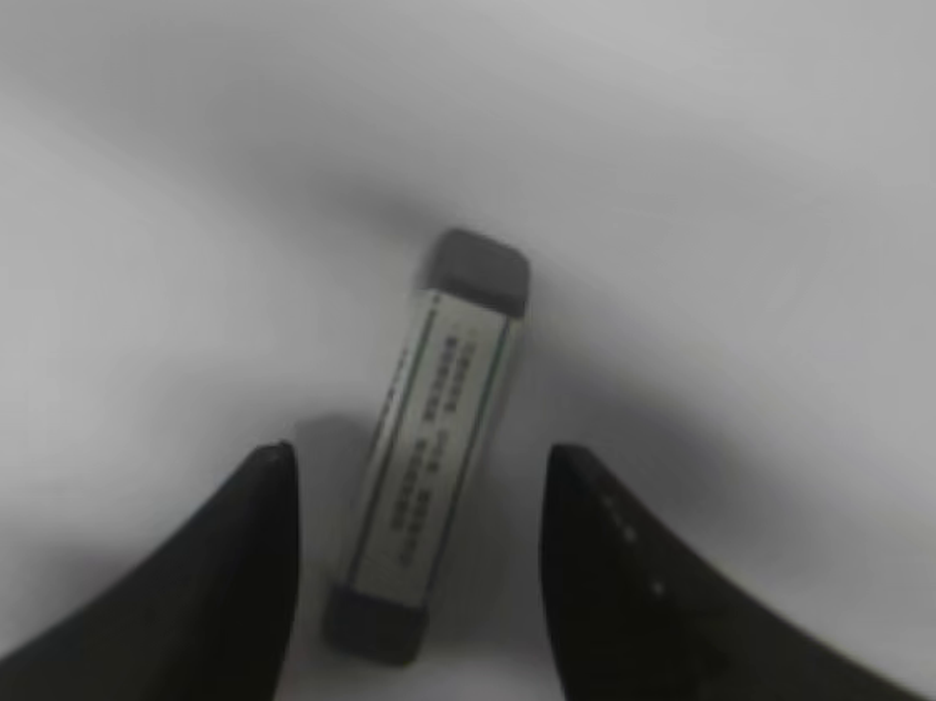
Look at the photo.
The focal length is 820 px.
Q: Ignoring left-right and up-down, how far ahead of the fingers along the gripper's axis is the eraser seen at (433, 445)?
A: roughly 0.6 centimetres
